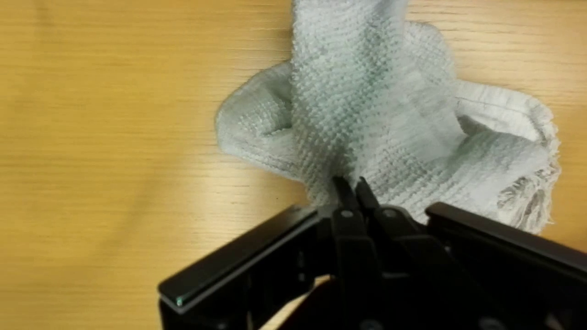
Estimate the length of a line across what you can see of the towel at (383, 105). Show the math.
Actual size ~ 24.7 cm
Endpoints: (246, 83), (555, 134)
Apparent size = sqrt((555 - 246)**2 + (134 - 83)**2) = 313 px
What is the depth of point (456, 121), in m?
0.256
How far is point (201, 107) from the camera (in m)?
0.269
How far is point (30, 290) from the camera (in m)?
0.290
